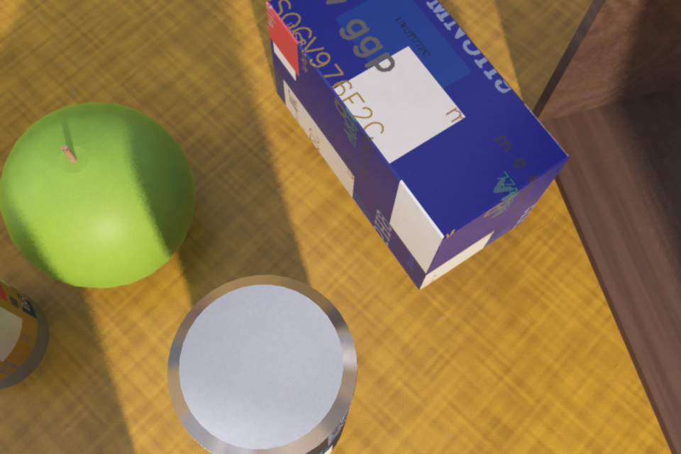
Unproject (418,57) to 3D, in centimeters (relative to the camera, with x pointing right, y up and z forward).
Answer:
(3.2, 6.9, 30.1)

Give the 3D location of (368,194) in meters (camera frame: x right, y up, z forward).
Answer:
(0.013, 0.015, 0.333)

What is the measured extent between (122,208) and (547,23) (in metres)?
0.25

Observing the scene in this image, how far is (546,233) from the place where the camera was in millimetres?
358

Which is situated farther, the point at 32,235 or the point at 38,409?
the point at 38,409

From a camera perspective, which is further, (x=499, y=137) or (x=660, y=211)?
(x=660, y=211)

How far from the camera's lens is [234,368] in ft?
0.66

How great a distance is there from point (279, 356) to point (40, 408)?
17.6 cm

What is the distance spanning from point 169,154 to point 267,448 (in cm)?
15.1

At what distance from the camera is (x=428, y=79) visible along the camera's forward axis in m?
0.30

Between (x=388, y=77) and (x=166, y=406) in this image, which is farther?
(x=166, y=406)

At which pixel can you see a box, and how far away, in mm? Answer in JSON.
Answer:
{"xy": [412, 124], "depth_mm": 291}

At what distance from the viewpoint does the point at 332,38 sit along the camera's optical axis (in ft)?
0.99

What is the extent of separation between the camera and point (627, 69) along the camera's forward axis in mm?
343

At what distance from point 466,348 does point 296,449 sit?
0.16 meters

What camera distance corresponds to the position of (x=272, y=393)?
19.8 cm

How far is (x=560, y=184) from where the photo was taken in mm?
363

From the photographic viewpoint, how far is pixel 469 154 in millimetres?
287
